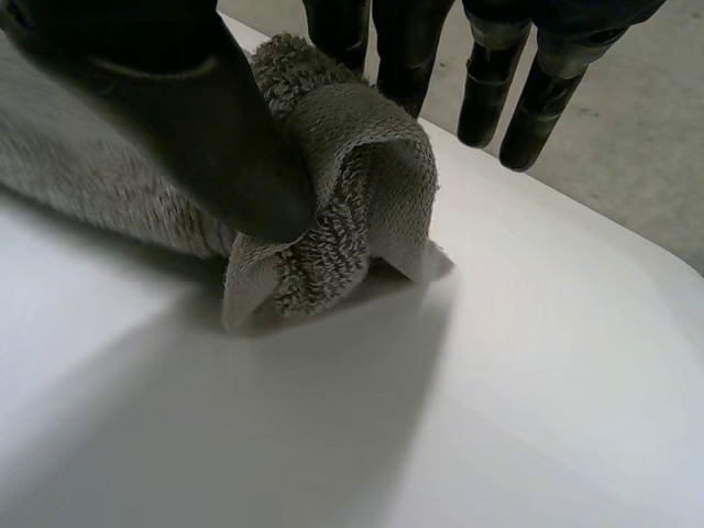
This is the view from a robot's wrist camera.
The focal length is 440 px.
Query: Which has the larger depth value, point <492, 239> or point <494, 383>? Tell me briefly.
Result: Point <492, 239> is more distant.
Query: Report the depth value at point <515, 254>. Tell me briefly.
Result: 42.6 cm or so.
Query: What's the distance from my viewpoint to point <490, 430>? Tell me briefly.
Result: 25.3 cm or so.
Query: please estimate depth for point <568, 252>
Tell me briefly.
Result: It's roughly 48.1 cm from the lens.
